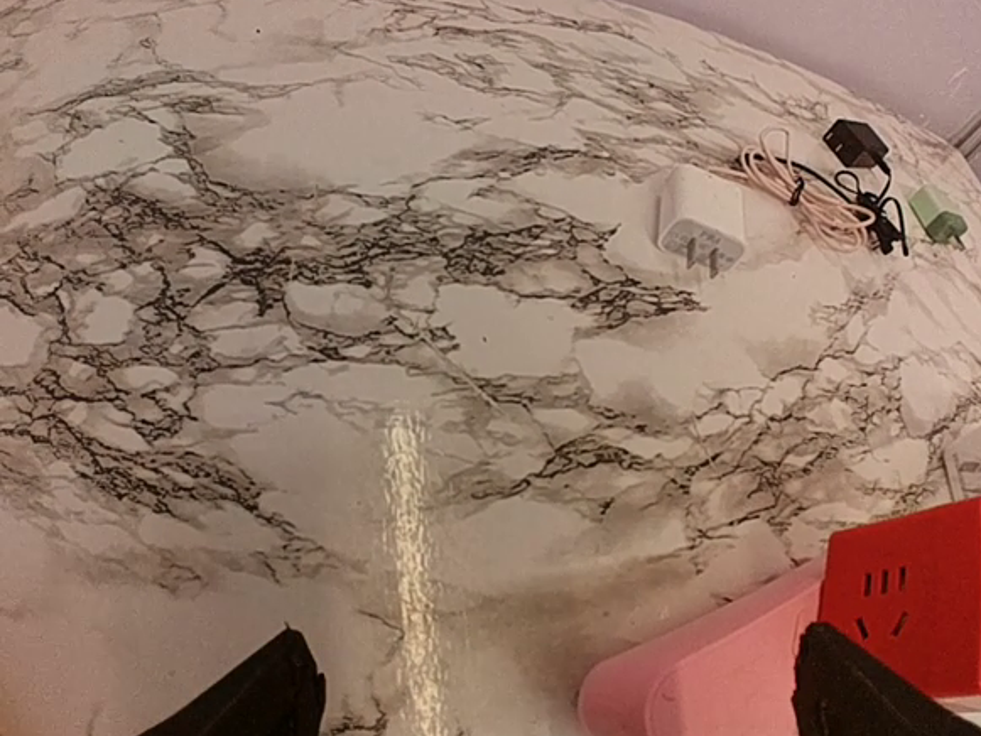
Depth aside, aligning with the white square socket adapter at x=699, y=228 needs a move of 7 cm to the right and 4 cm up.
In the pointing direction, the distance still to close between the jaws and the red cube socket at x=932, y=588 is 3 cm.
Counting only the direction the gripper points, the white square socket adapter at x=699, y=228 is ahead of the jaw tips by 20 cm.
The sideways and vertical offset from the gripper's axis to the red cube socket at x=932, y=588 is 11 cm to the right and 2 cm down.
